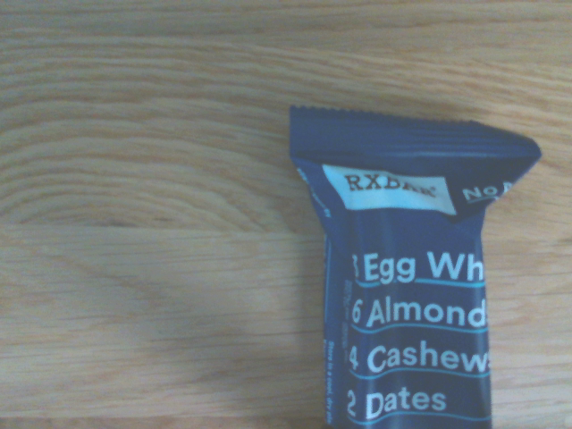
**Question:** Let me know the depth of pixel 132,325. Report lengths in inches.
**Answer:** Close to 5.7 inches.

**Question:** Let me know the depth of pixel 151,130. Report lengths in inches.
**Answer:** Close to 5.6 inches.

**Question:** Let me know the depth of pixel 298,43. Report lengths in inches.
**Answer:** Close to 5.8 inches.

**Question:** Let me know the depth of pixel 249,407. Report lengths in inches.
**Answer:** Close to 5.8 inches.

